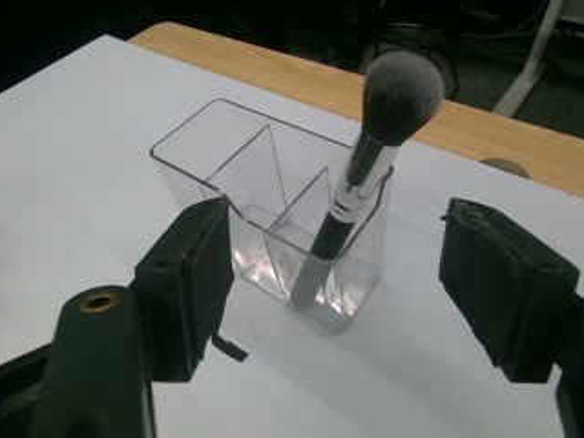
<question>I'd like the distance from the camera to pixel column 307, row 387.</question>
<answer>approximately 23.4 cm</answer>
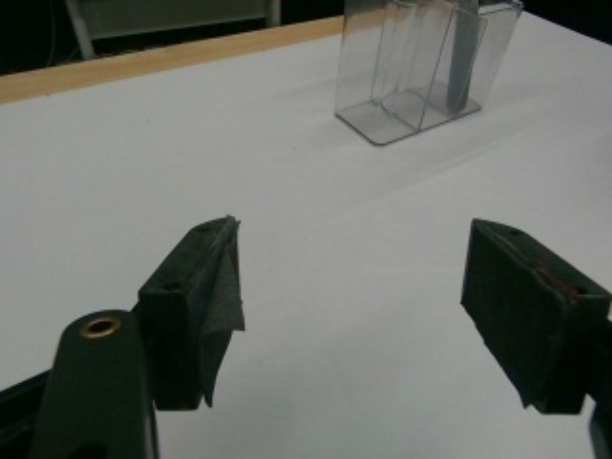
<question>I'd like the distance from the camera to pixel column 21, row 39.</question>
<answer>approximately 139.2 cm</answer>
